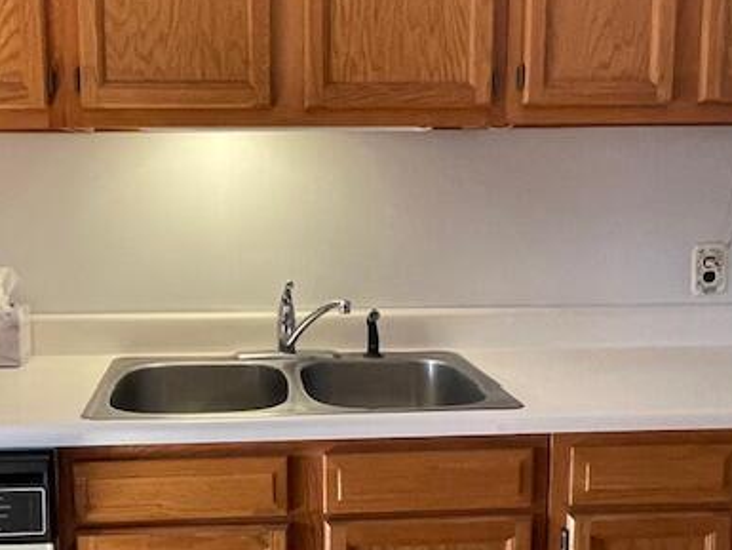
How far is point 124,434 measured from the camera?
1401 millimetres

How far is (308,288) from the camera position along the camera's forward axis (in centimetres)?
204

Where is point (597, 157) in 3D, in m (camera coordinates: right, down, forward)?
(0.56, -0.28, 2.13)

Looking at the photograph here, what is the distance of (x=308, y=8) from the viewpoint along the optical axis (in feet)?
5.49

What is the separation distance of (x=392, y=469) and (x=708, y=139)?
1.23 metres

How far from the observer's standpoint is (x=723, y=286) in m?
2.20

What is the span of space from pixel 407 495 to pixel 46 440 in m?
0.64

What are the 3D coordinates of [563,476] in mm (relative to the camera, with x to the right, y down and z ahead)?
(356, 368, 1562)

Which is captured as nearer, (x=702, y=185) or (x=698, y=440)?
(x=698, y=440)

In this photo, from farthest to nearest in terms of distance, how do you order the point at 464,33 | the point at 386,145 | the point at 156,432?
the point at 386,145, the point at 464,33, the point at 156,432

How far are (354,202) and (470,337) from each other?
0.43m

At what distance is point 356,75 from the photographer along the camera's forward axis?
171 cm

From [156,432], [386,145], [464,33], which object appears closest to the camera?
[156,432]

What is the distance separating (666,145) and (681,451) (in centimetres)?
86

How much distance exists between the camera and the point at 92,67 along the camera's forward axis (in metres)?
1.62

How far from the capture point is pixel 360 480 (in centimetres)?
149

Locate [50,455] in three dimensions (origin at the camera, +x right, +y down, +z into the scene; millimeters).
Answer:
(-543, 311, 1386)

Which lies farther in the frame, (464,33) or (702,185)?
(702,185)

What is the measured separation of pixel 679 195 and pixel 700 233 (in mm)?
109

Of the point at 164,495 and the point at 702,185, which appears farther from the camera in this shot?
the point at 702,185

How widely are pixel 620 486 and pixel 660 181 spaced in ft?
2.89

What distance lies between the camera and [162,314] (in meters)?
1.97

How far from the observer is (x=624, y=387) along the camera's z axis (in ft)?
5.70
